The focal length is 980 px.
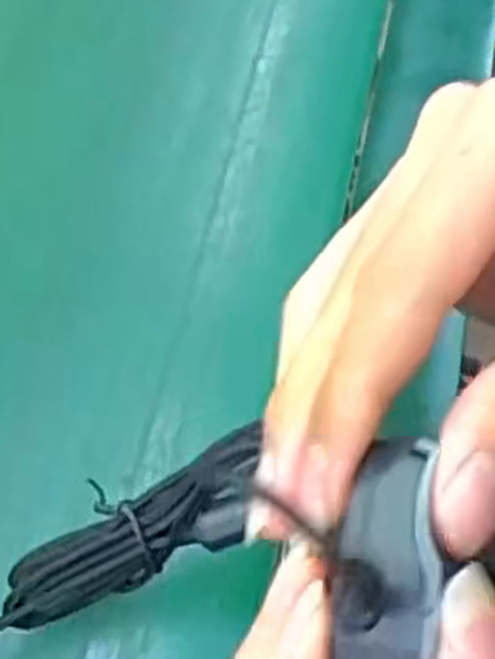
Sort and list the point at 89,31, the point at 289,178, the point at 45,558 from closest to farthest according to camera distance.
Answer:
the point at 45,558 → the point at 289,178 → the point at 89,31

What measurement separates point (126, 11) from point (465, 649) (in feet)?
1.265

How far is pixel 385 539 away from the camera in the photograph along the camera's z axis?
17.5cm

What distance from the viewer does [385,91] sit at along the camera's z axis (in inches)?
16.95

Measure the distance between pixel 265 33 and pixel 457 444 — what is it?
0.298 metres

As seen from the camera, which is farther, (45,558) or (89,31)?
(89,31)

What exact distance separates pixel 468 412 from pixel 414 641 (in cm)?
4.0

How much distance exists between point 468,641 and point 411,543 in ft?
0.060

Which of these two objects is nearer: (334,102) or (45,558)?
(45,558)

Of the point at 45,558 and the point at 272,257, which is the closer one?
the point at 45,558

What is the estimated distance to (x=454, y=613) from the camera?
0.164m

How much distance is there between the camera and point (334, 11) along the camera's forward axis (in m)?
0.442

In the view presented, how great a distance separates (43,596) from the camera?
0.293 m

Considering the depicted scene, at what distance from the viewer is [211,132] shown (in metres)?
0.458

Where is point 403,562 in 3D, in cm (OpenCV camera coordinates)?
(2.7, 3.9, 17.3)

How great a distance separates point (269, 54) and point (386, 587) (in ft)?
0.993

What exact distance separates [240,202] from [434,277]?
0.237 metres

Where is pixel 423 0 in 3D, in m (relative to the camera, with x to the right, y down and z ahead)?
(0.084, -0.157, 0.450)

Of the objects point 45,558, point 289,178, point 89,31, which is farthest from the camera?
point 89,31

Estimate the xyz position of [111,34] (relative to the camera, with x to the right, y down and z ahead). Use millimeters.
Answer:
(-67, -144, 473)

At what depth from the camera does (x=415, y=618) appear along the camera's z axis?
0.173 m

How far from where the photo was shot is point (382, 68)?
0.436 meters

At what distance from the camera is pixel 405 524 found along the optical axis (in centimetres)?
17.5
